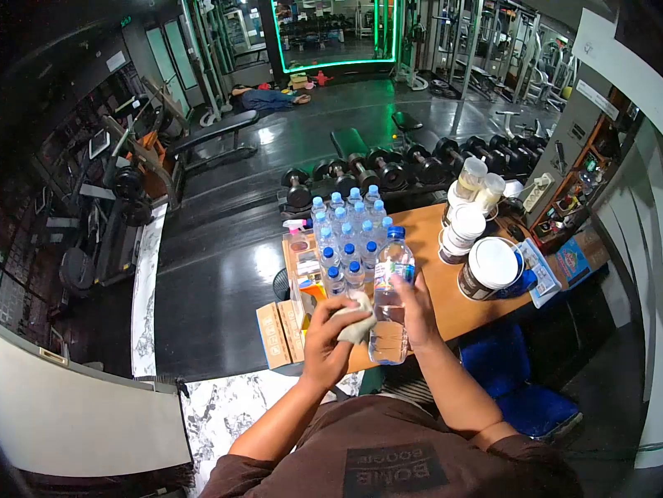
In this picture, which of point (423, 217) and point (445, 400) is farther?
point (423, 217)

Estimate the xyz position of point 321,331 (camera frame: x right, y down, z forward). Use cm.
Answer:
(-1.5, 11.4, 34.4)

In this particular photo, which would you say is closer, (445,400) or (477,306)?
(445,400)

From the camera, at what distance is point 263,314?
132.9 centimetres

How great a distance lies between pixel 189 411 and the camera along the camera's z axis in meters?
1.33

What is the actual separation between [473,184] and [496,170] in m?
0.47

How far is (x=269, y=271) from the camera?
6.521 feet

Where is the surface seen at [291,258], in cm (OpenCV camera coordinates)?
(-16.1, 3.7, 101.4)

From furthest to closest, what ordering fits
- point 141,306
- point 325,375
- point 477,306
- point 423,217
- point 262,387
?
point 141,306
point 262,387
point 423,217
point 477,306
point 325,375

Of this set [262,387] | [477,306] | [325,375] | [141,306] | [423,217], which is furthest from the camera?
[141,306]

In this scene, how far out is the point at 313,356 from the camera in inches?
13.46

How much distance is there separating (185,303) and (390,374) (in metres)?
1.67

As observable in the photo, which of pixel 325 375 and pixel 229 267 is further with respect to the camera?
pixel 229 267

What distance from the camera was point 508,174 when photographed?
1.17 meters

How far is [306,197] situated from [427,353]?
0.88 meters

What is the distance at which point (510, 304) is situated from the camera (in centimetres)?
86.5

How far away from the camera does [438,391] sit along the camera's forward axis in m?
0.35

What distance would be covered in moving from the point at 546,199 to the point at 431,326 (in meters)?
1.04

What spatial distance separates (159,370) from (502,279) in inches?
88.90

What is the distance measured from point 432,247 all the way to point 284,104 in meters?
3.14

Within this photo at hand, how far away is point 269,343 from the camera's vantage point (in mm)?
1252

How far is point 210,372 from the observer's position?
1506 millimetres

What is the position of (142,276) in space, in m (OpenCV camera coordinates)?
(-1.867, 0.241, 1.985)
